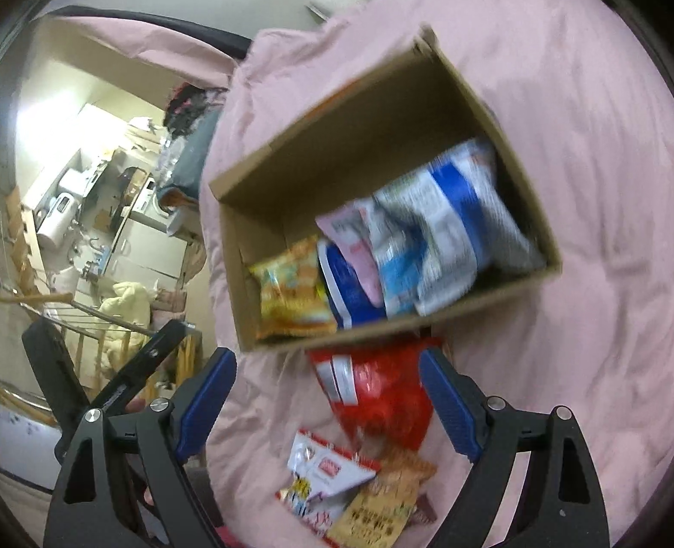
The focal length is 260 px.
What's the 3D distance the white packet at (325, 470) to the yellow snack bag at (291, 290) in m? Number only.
0.165

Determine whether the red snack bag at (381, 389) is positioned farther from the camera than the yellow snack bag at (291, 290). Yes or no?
no

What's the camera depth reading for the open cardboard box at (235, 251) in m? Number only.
0.278

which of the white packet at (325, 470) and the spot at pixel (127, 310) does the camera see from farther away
spot at pixel (127, 310)

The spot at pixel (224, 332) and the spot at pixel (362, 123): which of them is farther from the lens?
spot at pixel (224, 332)

